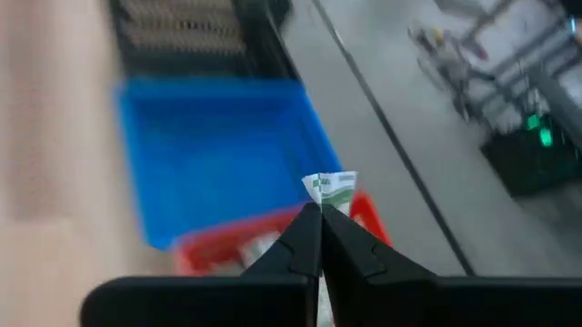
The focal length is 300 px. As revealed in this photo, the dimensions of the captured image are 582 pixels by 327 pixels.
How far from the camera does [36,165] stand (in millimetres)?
203

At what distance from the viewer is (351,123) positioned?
1.822 metres

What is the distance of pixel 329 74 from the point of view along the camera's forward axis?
1965mm

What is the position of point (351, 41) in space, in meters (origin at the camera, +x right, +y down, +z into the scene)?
(0.465, -0.952, 2.307)

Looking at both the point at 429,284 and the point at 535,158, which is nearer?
the point at 429,284

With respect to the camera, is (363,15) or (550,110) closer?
(550,110)

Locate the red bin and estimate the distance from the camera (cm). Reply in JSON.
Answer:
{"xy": [214, 252], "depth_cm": 19.6}

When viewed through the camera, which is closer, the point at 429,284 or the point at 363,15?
the point at 429,284

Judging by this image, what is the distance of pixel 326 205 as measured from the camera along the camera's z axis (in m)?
0.104

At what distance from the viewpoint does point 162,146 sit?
0.248m

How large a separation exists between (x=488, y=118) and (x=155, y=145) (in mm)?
3148

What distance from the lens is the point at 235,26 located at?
1.051ft

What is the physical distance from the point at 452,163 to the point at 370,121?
70.9cm

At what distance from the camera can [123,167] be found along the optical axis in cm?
22.8

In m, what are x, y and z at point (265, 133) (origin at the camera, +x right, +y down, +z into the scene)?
(-0.026, -0.030, 0.299)

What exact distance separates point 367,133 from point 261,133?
1.628 meters

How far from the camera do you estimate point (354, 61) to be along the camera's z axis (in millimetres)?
2185

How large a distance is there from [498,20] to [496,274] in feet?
8.459
